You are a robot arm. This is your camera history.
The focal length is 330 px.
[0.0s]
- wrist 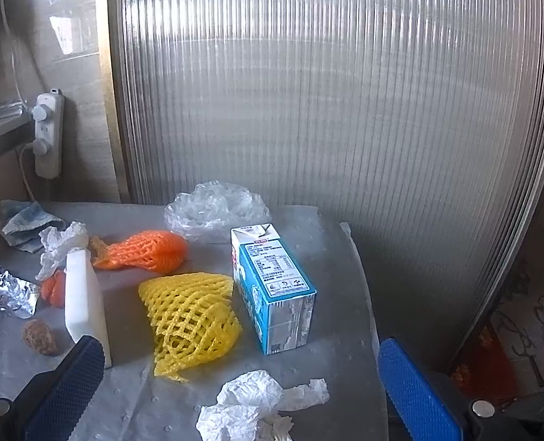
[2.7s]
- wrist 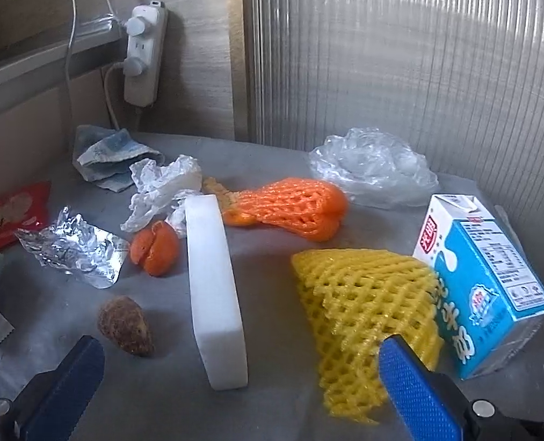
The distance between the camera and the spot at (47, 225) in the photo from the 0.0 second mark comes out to 39.9 cm.
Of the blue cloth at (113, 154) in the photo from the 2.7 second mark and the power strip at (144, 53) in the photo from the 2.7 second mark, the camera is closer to the blue cloth.
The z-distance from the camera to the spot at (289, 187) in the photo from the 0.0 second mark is 54.6 cm.
